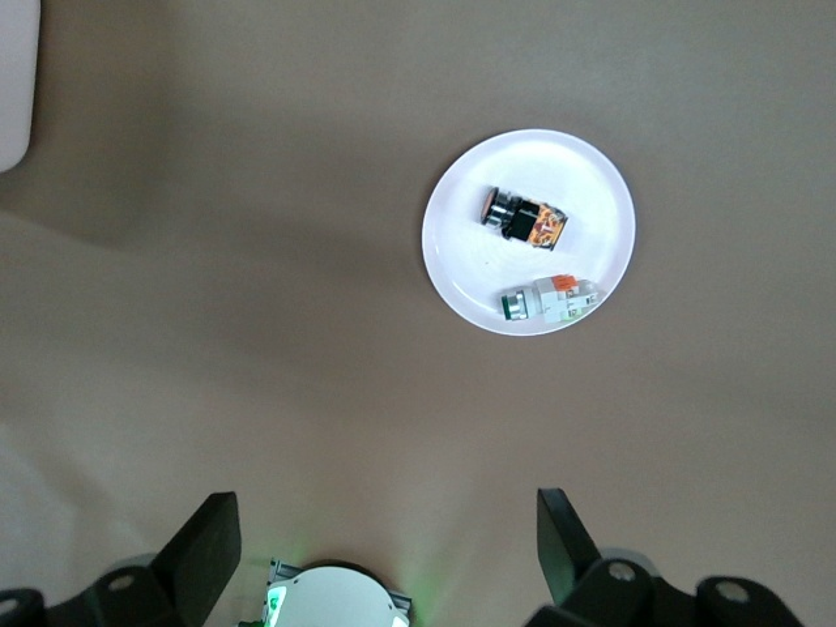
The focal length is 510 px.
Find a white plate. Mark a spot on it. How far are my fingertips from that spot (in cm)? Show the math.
Where the fingertips would meet: at (387, 499), depth ≈ 16.4 cm
White plate: at (550, 166), depth ≈ 42.8 cm
Forward = object depth - fingertip depth = 42.8 - 16.4 = 26.4 cm
Right of the fingertips ≈ 12.1 cm
Down from the fingertips ≈ -18.6 cm
Total distance = √(forward² + right² + down²) = √(26.4² + 12.1² + (-18.6)²) = 34.5 cm
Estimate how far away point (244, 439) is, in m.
0.573
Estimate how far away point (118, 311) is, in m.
0.523
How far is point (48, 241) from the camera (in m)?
0.498
